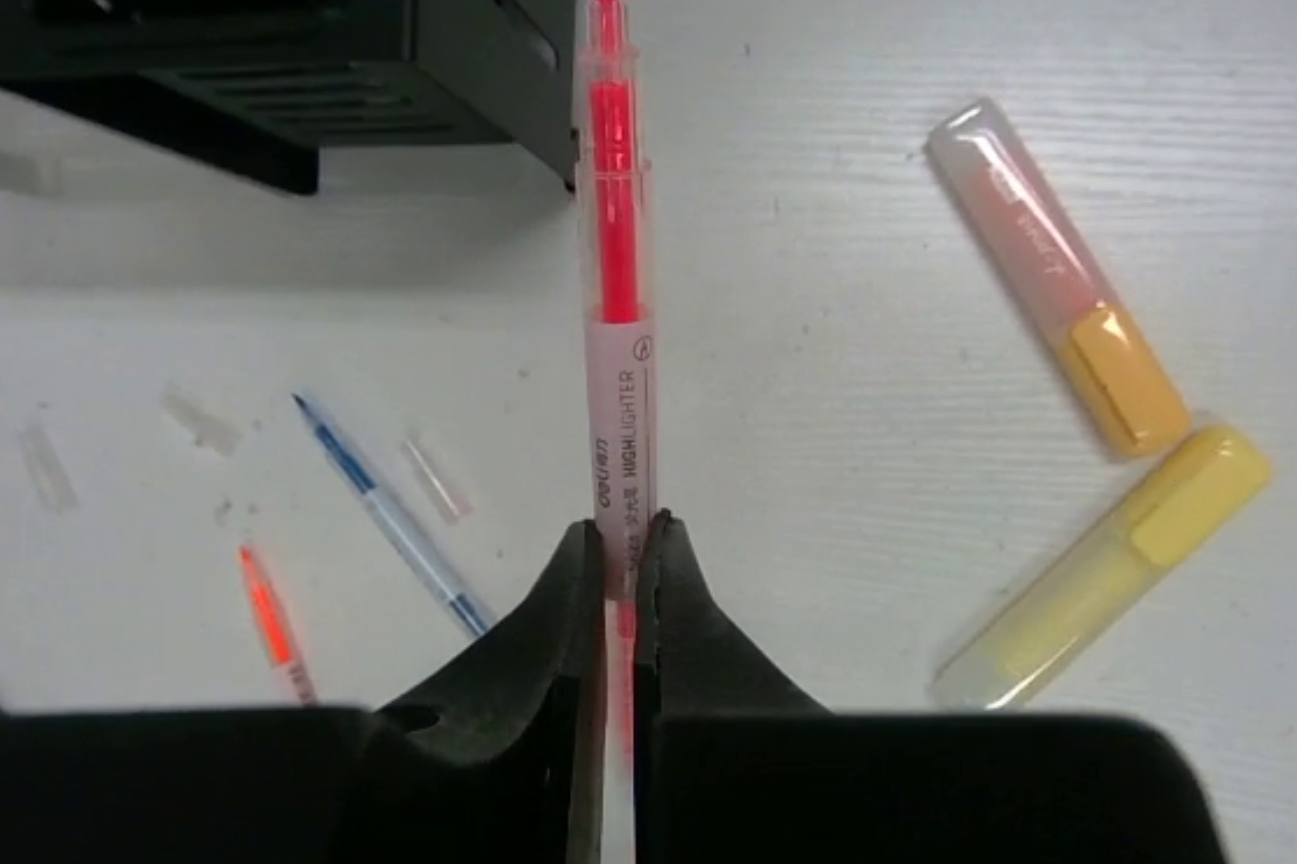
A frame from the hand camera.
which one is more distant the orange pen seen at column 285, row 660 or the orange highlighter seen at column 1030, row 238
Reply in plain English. Of the orange pen seen at column 285, row 660 and the orange highlighter seen at column 1030, row 238, the one farther from the camera is the orange pen.
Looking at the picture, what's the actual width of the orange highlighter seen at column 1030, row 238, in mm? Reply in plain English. The width of the orange highlighter seen at column 1030, row 238 is 23 mm.
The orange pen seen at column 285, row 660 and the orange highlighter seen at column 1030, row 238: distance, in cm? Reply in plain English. The orange pen seen at column 285, row 660 and the orange highlighter seen at column 1030, row 238 are 29.1 cm apart.
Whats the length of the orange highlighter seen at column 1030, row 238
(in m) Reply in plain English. The longest visible dimension of the orange highlighter seen at column 1030, row 238 is 0.119 m.
